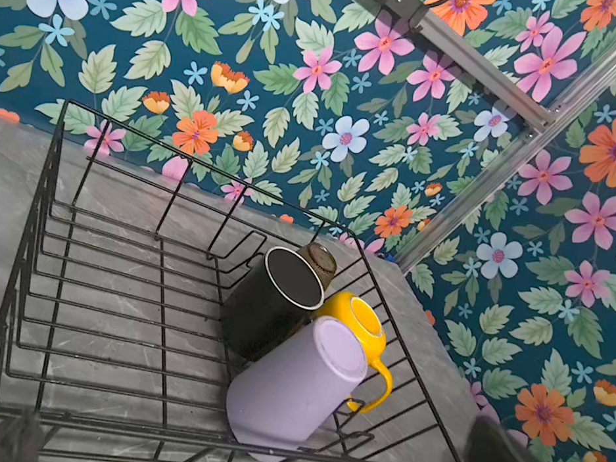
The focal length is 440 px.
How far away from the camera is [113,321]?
448 millimetres

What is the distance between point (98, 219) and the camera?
52.2cm

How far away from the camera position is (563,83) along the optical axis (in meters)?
0.877

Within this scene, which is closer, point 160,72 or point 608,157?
point 160,72

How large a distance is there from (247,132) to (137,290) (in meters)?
0.324

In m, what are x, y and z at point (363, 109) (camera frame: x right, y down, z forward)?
(0.090, -0.199, 0.768)

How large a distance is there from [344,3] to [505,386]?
2.288 feet

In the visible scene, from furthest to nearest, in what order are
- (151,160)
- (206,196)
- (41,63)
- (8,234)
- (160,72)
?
(206,196) → (151,160) → (160,72) → (41,63) → (8,234)

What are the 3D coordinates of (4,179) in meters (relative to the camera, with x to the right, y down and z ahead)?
(-0.350, -0.056, 0.464)

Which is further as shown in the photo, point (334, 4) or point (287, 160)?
point (287, 160)

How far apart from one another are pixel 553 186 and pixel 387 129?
0.342 m

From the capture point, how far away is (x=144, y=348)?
454 millimetres

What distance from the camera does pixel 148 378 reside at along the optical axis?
0.437 meters

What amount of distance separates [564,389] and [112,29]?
0.885 meters

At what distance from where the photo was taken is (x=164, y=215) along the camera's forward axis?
22.46 inches

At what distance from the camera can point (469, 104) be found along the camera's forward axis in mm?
839

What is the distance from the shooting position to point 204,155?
0.711m

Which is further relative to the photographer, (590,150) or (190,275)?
(590,150)

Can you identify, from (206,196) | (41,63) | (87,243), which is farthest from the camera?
(206,196)

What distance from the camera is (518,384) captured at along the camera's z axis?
0.876 metres

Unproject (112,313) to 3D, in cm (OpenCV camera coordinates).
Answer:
(-20.6, 8.0, 44.4)

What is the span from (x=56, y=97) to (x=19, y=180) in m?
0.141

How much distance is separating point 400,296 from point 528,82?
1.457ft
